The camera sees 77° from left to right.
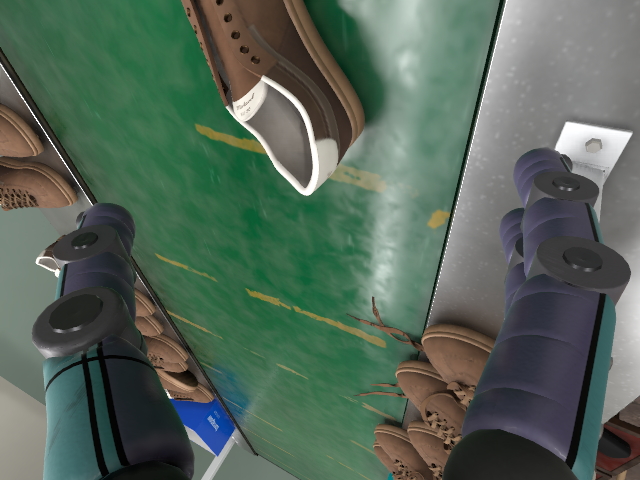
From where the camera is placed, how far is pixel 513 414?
39mm

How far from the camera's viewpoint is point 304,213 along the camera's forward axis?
1.661 ft

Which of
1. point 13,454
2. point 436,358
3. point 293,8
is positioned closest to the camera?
point 293,8

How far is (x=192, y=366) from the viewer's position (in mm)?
1357

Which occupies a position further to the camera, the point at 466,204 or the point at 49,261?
the point at 49,261

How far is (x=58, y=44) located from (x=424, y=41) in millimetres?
474

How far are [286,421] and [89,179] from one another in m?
0.943

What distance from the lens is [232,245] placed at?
0.654 meters

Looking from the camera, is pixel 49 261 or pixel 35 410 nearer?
pixel 49 261

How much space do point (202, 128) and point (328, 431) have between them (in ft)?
3.134

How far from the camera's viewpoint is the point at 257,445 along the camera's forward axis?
6.138 feet

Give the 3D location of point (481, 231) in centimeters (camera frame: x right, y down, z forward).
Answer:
(15.4, -0.8, 38.2)

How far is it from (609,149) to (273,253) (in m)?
0.438

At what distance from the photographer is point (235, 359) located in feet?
3.570

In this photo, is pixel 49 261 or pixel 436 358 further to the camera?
pixel 49 261

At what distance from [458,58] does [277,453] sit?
6.053 ft

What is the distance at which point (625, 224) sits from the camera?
31.1 centimetres

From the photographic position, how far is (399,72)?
12.69 inches

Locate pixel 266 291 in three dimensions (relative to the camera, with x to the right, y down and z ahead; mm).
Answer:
(-95, 92, 711)

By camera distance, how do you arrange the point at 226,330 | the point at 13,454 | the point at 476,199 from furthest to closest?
1. the point at 13,454
2. the point at 226,330
3. the point at 476,199

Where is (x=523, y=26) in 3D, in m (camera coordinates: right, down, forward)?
(0.130, -0.136, 0.255)

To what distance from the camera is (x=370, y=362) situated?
0.707 meters

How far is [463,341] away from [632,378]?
169mm
